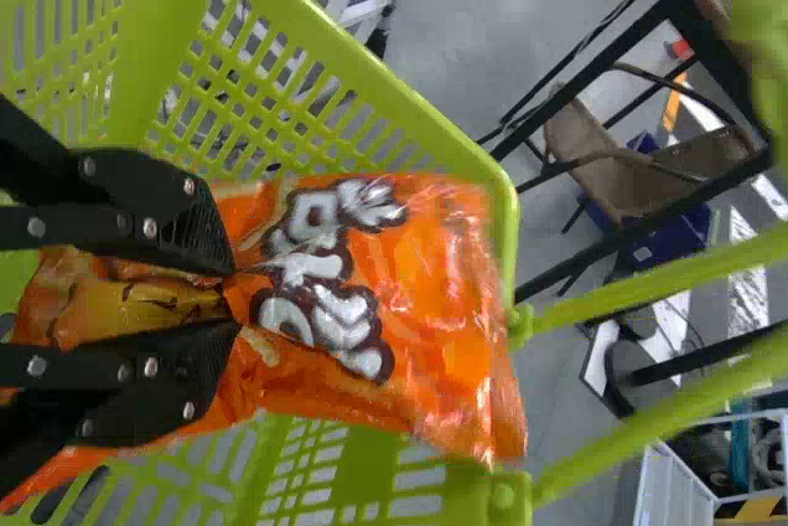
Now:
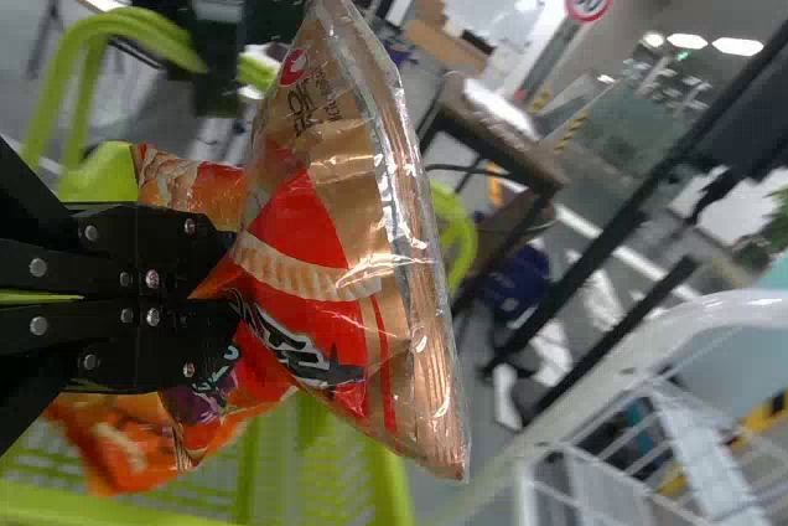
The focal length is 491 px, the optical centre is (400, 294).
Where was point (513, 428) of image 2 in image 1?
[596, 391]
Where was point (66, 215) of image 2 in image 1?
on the gripper
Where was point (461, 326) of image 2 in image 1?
[582, 267]
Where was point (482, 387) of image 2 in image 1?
[580, 339]
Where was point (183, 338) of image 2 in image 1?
on the gripper
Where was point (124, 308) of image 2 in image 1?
on the gripper
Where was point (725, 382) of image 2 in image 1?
out of view
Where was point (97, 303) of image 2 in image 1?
on the gripper
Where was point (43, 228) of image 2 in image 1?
on the gripper
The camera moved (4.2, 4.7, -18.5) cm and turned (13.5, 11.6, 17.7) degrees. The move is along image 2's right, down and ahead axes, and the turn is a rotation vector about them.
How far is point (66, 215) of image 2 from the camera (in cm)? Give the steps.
Same point in image 1: it moves with the camera, so can't triangulate
Depth ≈ 10.8 cm
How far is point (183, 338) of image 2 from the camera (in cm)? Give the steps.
Same point in image 1: it moves with the camera, so can't triangulate
Depth ≈ 13.9 cm
